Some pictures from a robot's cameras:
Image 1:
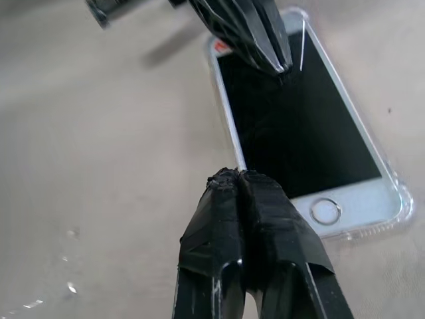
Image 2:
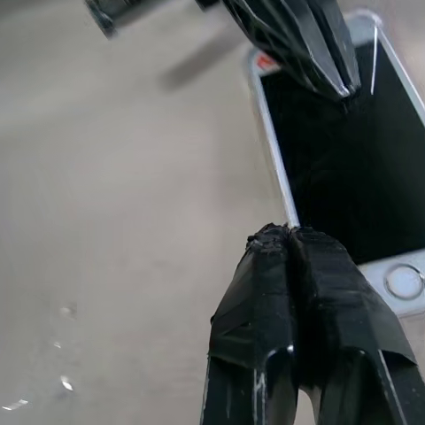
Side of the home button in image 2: right.
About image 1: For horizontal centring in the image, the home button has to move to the left.
